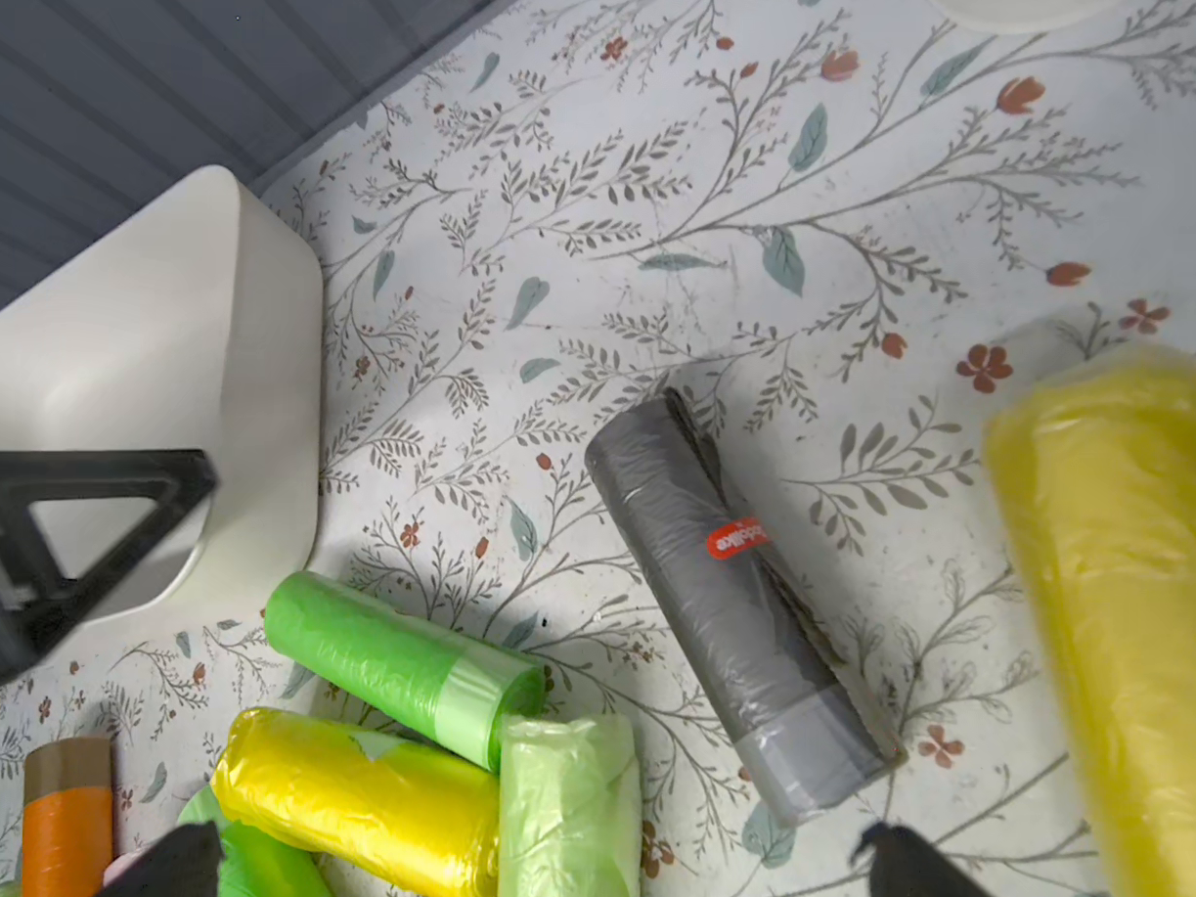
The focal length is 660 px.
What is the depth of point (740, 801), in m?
0.243
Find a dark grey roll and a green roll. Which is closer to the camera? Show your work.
Dark grey roll: at (737, 616), depth ≈ 22.1 cm
Green roll: at (444, 682), depth ≈ 27.4 cm
Depths: 22.1 < 27.4
Closer to the camera: dark grey roll
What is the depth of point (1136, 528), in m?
0.171
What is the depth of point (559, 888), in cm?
22.2
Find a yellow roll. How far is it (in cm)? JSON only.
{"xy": [366, 796], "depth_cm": 27.1}
